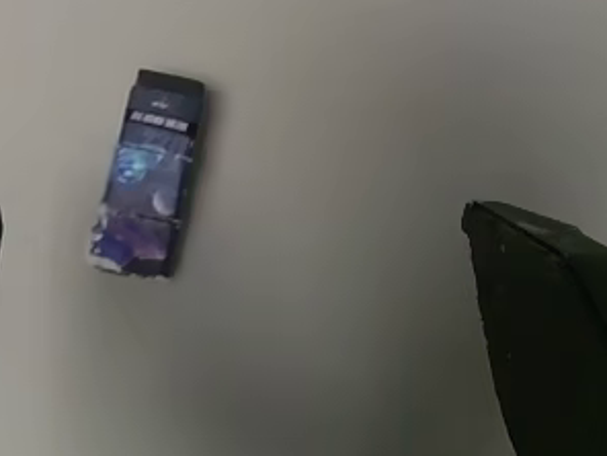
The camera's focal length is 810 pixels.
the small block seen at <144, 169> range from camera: 16 cm
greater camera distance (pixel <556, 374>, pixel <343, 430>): pixel <343, 430>
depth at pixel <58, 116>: 17 cm
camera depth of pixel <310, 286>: 18 cm
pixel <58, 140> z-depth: 17 cm
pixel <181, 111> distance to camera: 17 cm
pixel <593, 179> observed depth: 19 cm
